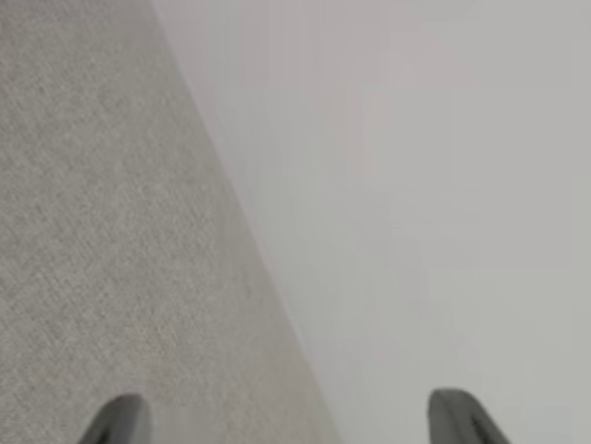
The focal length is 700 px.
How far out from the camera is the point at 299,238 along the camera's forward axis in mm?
646

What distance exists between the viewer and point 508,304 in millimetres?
649

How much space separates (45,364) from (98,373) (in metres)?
0.025

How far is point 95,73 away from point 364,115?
0.313 meters

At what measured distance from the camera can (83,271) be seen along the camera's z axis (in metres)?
0.249

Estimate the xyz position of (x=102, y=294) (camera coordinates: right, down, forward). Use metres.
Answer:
(-0.070, 0.027, 0.256)

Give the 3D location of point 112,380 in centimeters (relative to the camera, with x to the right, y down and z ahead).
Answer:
(-6.4, 5.6, 24.4)

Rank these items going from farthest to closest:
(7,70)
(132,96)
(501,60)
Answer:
(501,60), (132,96), (7,70)

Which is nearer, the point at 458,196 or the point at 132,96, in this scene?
the point at 132,96

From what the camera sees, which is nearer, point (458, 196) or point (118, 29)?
point (118, 29)

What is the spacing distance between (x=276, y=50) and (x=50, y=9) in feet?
0.973

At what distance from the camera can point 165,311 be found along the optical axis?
297 millimetres

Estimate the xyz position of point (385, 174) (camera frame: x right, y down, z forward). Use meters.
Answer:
(0.076, -0.039, 0.606)

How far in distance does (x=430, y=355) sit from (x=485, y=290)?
0.305ft

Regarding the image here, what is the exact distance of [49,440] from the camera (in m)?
0.207

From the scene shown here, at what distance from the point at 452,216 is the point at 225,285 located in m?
0.302

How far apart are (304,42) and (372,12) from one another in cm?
5.6

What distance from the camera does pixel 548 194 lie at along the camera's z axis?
594 millimetres

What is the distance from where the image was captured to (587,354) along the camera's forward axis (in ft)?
2.176

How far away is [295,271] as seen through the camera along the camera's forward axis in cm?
66.2

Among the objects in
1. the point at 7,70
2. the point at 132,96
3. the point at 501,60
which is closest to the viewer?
the point at 7,70

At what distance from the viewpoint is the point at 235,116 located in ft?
1.956
